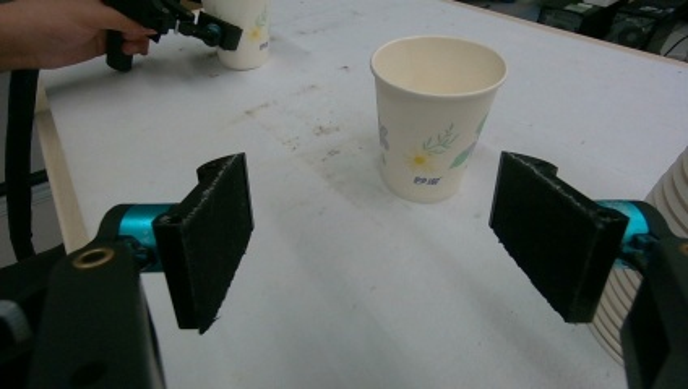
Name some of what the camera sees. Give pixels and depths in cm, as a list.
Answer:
- counter [341,268]: 19.0 cm

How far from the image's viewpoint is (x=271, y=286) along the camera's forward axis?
0.184m

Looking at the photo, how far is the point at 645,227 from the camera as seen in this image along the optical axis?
0.077 m

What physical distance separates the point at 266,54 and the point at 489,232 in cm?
29.9

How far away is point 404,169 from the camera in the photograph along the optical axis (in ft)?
0.677

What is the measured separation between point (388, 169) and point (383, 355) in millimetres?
108

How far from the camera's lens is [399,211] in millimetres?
218

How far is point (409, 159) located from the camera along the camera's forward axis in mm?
199

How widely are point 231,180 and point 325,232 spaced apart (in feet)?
0.384

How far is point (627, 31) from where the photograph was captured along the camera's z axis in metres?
1.358

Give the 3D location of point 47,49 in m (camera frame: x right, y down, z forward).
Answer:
(-0.260, -0.127, 0.307)

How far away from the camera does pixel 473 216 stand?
0.213 metres

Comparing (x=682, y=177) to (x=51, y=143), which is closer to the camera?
(x=682, y=177)

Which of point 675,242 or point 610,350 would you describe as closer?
point 675,242

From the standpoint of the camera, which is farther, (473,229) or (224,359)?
(473,229)

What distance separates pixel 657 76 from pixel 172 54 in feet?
1.651

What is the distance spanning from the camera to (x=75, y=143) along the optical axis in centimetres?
28.6

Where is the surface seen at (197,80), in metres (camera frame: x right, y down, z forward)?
(-0.150, -0.116, 0.359)
